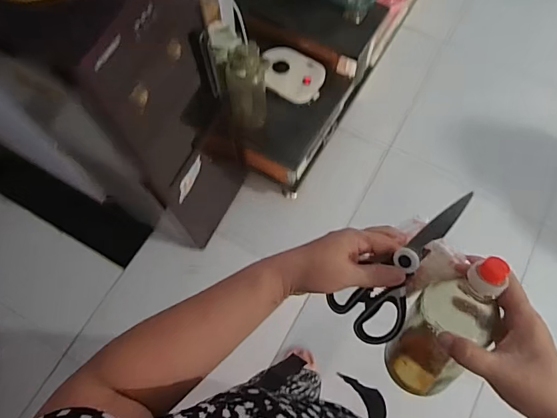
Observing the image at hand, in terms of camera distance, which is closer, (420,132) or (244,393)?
(244,393)

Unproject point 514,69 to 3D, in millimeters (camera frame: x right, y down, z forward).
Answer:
(1035, -613, 1841)

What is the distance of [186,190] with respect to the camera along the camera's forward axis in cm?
109.2

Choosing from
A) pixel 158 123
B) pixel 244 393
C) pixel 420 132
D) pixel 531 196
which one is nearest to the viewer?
pixel 244 393

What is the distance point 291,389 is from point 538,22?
203.7 centimetres

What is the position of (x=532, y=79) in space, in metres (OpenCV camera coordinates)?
(1.117, -0.569, 1.841)

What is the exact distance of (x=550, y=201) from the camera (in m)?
1.445

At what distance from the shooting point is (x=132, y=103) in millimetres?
743

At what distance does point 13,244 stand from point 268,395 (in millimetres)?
1570

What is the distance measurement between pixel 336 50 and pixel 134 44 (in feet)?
2.808

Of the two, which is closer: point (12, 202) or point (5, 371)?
point (5, 371)

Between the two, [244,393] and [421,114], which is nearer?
[244,393]

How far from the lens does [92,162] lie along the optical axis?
1.278m

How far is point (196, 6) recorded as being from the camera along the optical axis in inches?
32.92

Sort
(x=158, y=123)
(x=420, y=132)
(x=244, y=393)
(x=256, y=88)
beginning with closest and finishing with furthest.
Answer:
(x=244, y=393), (x=256, y=88), (x=158, y=123), (x=420, y=132)

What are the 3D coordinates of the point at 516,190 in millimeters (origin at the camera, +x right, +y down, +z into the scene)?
(842, -65, 1481)

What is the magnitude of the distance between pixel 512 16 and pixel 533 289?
1323 mm

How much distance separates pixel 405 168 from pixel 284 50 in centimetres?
63.3

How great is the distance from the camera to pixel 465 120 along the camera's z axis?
159.8cm

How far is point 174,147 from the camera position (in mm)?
1405

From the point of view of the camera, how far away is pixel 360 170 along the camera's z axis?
1.556m

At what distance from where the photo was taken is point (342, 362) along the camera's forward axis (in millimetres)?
1394

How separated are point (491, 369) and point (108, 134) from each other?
0.671 metres
